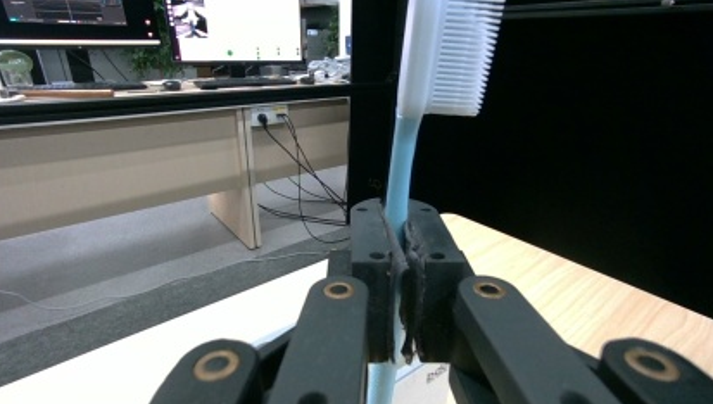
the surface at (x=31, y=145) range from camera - 117.2 cm
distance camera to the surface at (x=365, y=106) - 141.3 cm
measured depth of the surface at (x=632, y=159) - 90.2 cm
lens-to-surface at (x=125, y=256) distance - 175.6 cm
